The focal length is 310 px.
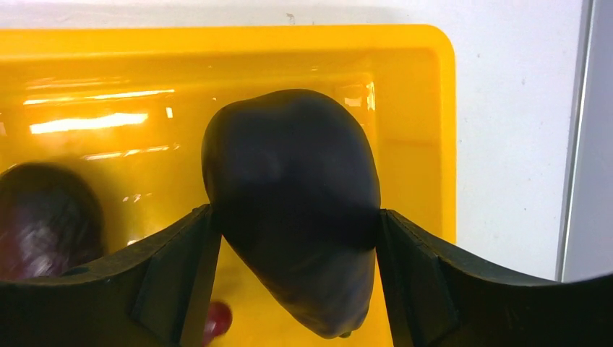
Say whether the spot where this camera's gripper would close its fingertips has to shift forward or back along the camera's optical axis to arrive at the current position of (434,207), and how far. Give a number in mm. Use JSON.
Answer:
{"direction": "forward", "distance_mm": 35}

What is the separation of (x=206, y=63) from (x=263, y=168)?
62mm

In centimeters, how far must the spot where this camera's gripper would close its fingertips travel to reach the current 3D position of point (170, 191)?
8.3

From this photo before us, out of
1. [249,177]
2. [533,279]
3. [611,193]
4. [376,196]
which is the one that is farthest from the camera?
[611,193]

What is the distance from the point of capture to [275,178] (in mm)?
115

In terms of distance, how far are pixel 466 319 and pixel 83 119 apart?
188mm

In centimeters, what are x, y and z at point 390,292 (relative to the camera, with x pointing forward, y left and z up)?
(12.1, -3.4, -4.6)

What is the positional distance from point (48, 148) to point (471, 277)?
0.195m

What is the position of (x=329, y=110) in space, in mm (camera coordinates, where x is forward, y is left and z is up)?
(131, -10, 26)

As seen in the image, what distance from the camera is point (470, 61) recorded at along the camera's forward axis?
9.67 inches

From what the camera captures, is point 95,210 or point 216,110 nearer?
point 95,210

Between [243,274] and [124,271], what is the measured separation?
0.477 feet

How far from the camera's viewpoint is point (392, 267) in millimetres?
118

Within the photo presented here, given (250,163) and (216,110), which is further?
(216,110)

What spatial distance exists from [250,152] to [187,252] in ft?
0.133

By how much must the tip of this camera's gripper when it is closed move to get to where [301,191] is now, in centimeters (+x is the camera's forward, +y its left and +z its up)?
(-3.2, -0.2, 1.1)

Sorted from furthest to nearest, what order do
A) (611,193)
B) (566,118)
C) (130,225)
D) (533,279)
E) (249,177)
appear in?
(611,193), (566,118), (130,225), (249,177), (533,279)

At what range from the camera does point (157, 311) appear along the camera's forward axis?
8.1cm

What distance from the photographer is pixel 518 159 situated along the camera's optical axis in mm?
281

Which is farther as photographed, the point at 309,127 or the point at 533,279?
the point at 309,127

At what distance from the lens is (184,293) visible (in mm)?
100

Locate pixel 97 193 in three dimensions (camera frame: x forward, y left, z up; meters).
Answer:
(0.171, 0.114, -0.011)

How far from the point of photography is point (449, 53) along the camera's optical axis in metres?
0.165

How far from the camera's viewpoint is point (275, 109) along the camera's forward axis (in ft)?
0.414

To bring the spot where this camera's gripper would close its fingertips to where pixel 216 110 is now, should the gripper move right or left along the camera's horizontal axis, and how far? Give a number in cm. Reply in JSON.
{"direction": "left", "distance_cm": 4.9}

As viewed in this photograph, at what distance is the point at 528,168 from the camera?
0.944 ft
